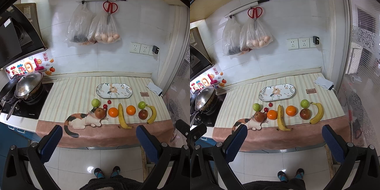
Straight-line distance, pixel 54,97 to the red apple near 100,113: 42.3 centimeters.
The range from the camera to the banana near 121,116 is 51.0 centimeters.
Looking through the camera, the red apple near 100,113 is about 51.1 centimeters away.
